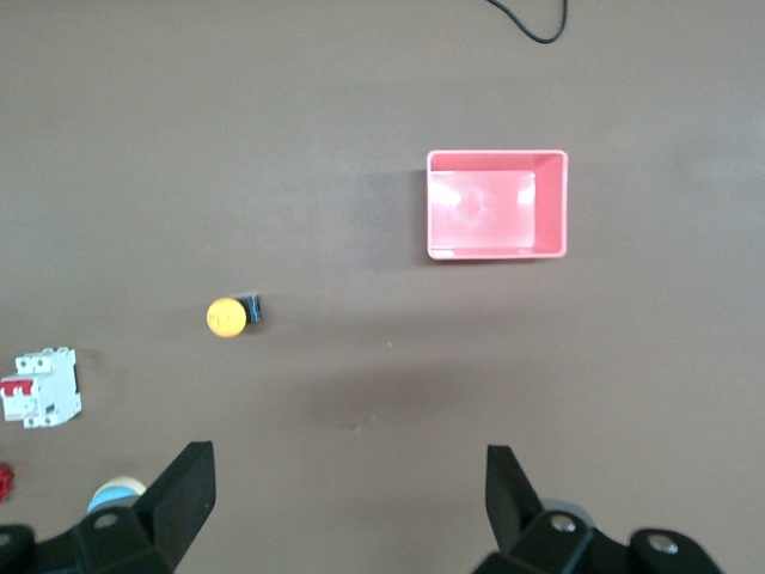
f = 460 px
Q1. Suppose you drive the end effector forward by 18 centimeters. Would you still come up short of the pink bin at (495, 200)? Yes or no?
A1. yes

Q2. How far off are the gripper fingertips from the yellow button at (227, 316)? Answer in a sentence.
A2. From the end effector fingertips to the yellow button at (227, 316) it is 333 millimeters.

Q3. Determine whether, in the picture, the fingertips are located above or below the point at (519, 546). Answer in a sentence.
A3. The fingertips appear above the point at (519, 546) in the picture.

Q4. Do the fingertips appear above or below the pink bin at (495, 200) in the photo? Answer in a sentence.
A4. The fingertips appear below the pink bin at (495, 200) in the photo.

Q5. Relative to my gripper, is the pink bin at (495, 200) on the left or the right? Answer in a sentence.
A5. In this image, the pink bin at (495, 200) sits on the gripper's right.

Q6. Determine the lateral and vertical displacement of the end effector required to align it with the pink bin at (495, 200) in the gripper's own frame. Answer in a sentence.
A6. Aligning the claw with the pink bin at (495, 200) in the end effector's frame takes 143 millimeters to the right and 119 millimeters up.

